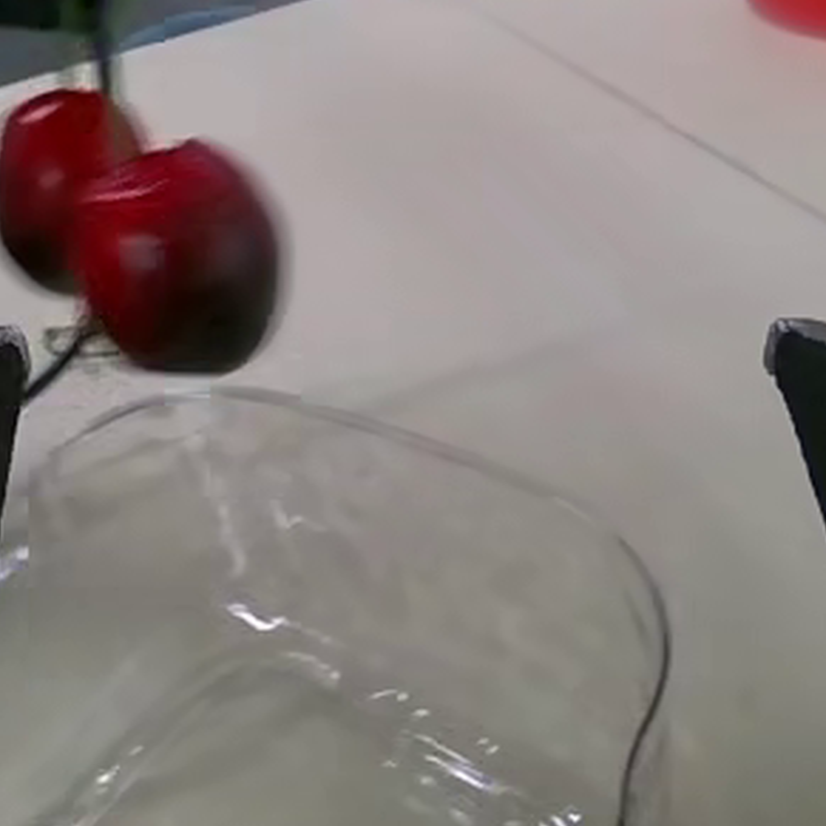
### gripper aperture needed for the red cherry at (177, 256) in cm? Just the number.
2.6

